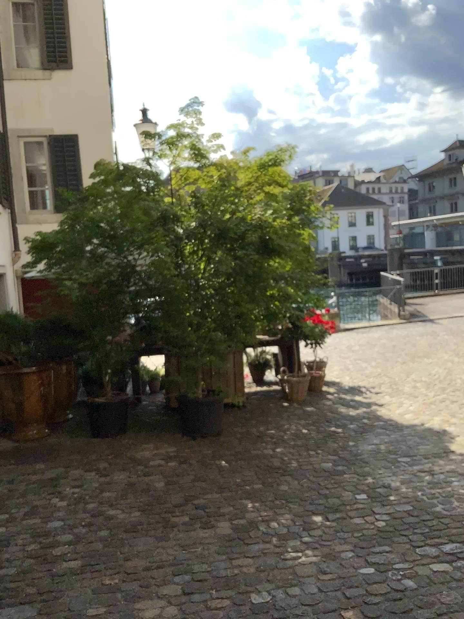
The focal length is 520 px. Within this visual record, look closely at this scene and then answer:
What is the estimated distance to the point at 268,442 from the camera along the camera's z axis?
480 centimetres

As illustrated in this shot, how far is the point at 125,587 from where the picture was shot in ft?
8.33

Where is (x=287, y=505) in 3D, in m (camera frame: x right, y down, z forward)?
(0.36, 1.30, 3.42)

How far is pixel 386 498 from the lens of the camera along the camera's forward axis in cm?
346

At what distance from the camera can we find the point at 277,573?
261 cm

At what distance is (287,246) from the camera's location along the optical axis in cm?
497

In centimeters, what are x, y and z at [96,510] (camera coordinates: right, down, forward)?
(-91, 135, 347)

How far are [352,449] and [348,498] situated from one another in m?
1.01

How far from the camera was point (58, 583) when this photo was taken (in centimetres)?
260

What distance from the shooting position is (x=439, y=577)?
8.22 ft

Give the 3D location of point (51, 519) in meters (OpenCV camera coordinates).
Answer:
(-1.18, 1.37, 3.34)

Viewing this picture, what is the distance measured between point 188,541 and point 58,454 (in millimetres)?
2264

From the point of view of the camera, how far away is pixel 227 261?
15.6 ft

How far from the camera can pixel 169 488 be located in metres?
3.80
